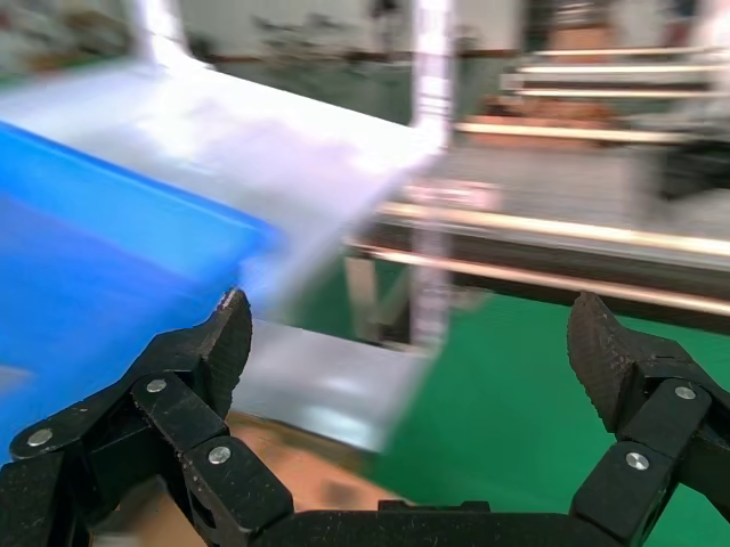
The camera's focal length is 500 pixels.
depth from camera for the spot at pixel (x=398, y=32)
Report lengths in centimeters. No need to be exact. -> 459 centimeters
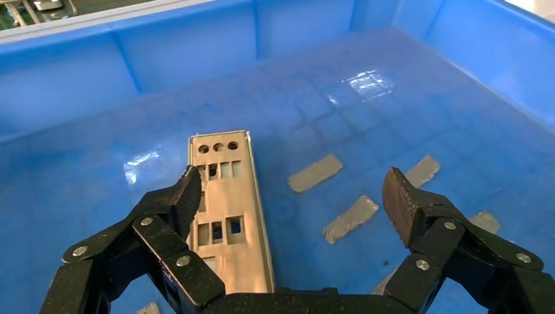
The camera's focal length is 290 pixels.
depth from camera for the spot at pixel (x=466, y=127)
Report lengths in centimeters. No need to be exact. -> 29 centimeters
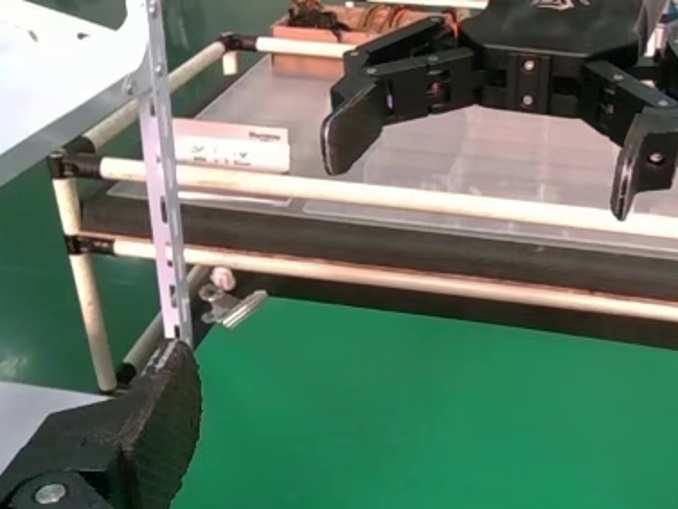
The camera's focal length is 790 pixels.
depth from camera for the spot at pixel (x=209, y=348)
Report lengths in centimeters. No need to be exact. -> 79 centimeters
